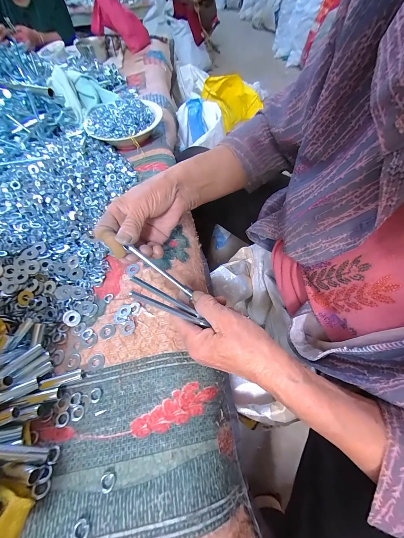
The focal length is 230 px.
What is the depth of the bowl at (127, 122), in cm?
51.6
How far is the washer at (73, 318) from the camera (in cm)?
28.7
